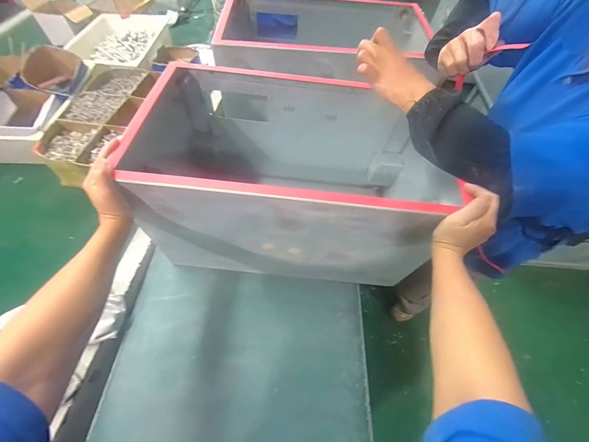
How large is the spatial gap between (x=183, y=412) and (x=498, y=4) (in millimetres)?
994

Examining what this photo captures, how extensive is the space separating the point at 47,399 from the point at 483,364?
40.0 centimetres

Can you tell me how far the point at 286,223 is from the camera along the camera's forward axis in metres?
0.405

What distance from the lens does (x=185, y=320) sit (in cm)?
54.0

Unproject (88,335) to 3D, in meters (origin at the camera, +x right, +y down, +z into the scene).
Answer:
(-0.236, 0.131, 0.291)

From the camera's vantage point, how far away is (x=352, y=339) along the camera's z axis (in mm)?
546

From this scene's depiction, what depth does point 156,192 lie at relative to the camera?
1.271 feet

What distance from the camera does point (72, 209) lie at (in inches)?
27.59

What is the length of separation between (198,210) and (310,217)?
19.4cm

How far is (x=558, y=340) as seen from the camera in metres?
1.291

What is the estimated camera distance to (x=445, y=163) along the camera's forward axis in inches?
15.25

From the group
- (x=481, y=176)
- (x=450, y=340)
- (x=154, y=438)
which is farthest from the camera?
(x=154, y=438)

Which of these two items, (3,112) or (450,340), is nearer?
(450,340)

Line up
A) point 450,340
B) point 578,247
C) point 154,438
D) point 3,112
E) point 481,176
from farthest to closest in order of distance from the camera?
point 578,247, point 3,112, point 154,438, point 481,176, point 450,340

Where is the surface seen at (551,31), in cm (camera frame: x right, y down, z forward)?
(47.4, -35.0, 47.0)

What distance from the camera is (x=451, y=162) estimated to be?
0.383 m

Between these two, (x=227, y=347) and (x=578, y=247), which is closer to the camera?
(x=227, y=347)

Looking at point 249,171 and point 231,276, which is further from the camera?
point 249,171

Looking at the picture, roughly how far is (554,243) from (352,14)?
2.725 ft

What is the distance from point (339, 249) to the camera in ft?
1.514

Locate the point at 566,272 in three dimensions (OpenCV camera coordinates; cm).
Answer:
(144.3, 27.0, 134.7)

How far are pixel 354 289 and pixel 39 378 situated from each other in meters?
0.532

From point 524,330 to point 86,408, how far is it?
193.3 centimetres
